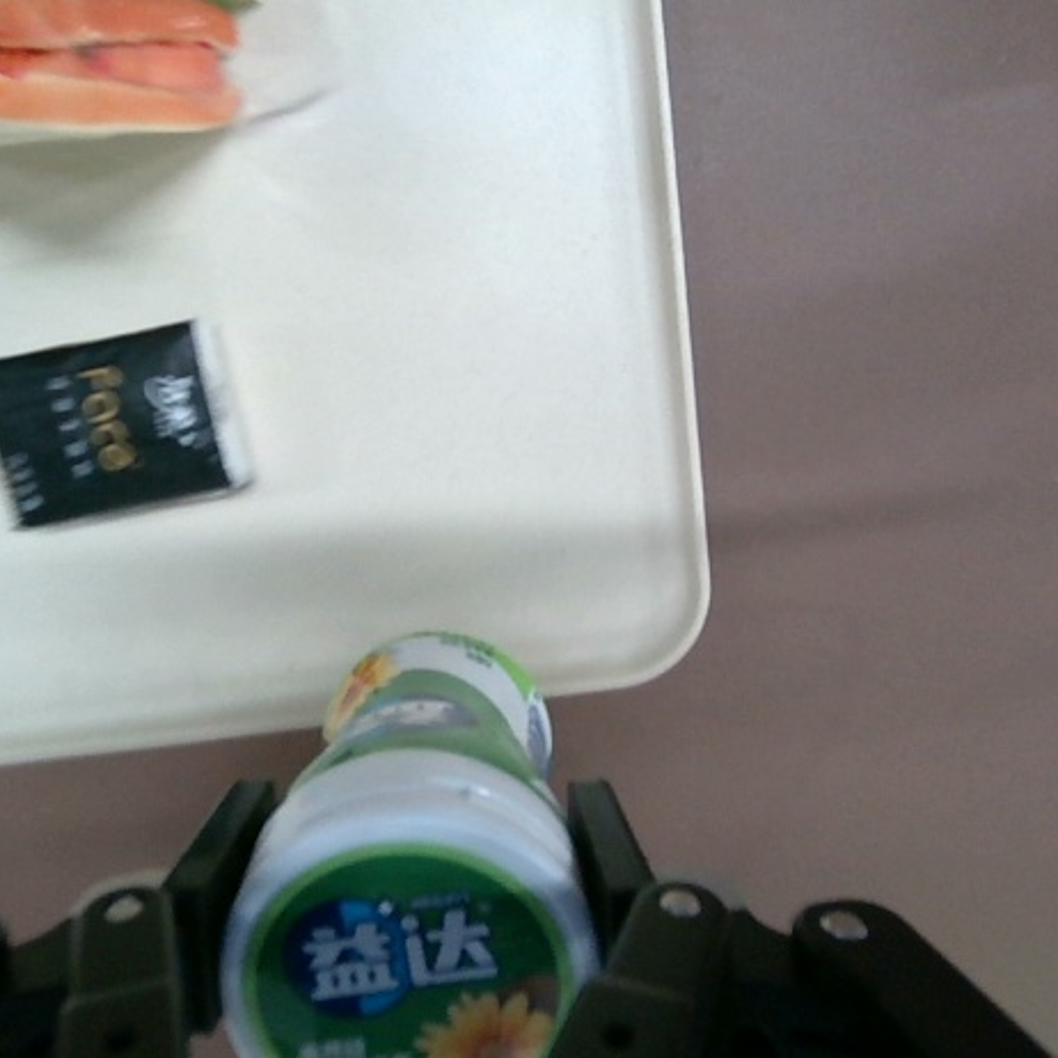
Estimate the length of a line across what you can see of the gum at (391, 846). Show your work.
Actual span ≈ 4.4 cm
Endpoints: (257, 846), (571, 846)
Span in pixels = 571 − 257 = 314 px
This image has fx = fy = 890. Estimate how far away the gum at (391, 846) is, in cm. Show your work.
Distance = focal length × actual span ÷ span in pixels = 890 × 4.4 ÷ 314 = 12.5 cm
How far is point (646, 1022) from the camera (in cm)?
7.7
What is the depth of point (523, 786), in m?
0.132
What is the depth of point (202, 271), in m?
0.291
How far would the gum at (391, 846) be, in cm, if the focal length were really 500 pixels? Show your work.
Distance = focal length × actual span ÷ span in pixels = 500 × 4.4 ÷ 314 = 7.0 cm
